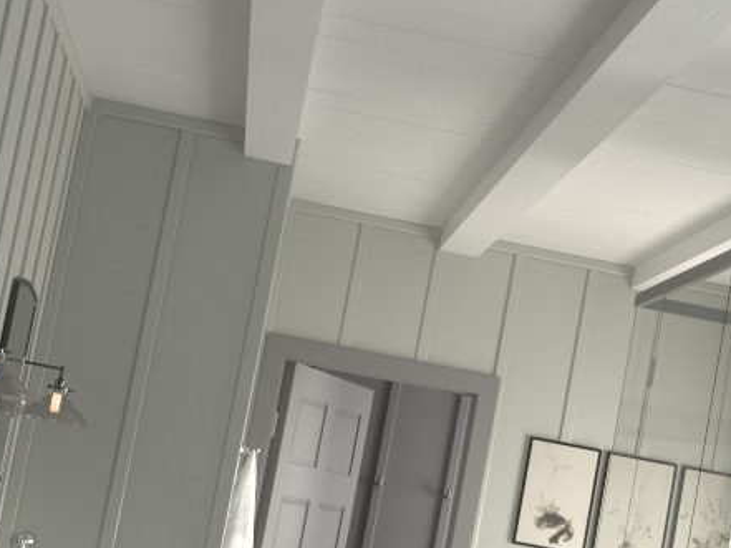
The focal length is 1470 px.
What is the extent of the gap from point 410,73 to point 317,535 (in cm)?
290

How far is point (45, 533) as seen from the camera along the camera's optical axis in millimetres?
4970

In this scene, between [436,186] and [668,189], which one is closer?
[668,189]

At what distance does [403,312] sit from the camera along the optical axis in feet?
20.5

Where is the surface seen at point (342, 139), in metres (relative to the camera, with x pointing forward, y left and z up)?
(5.14, 0.08, 0.46)

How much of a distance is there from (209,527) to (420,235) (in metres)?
1.81

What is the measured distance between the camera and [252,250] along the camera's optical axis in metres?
5.18

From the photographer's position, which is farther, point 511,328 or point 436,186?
point 511,328

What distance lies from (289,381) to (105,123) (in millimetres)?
1519

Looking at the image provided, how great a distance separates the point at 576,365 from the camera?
247 inches

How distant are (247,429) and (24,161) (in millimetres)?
2186

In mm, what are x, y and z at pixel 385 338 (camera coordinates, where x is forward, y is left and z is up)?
(6212, -84, -276)

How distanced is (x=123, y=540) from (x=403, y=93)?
1.82 meters

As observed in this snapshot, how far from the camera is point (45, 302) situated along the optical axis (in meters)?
5.07

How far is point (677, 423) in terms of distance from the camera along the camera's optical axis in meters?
3.92

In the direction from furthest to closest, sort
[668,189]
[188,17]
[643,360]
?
[668,189] > [643,360] > [188,17]

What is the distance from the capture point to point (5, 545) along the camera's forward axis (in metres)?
4.94

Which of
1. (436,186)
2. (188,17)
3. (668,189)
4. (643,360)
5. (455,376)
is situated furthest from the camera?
(455,376)

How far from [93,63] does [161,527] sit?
62.1 inches

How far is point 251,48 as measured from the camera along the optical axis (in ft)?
13.0

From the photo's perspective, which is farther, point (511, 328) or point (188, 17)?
point (511, 328)

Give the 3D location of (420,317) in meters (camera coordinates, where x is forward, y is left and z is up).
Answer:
(6.24, -0.23, -0.19)

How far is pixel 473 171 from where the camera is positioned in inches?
206
